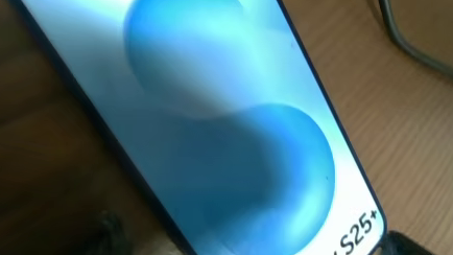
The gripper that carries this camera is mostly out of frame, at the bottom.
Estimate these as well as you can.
TCP to the phone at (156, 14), side/vertical/depth components?
Answer: left 2.7 cm, up 5.9 cm, forward 3.2 cm
